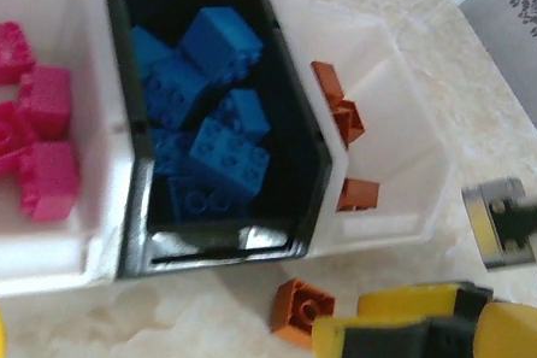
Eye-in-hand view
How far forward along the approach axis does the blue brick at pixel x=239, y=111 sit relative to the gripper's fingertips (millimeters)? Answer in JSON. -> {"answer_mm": 212}
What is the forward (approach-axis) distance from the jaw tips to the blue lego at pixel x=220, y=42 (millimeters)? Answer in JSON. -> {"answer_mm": 233}
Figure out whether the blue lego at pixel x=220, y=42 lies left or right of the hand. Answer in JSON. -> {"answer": "left"}
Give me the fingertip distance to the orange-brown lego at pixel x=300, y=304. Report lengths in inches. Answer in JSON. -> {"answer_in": 7.9}
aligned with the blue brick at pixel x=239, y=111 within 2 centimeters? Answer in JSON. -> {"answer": false}
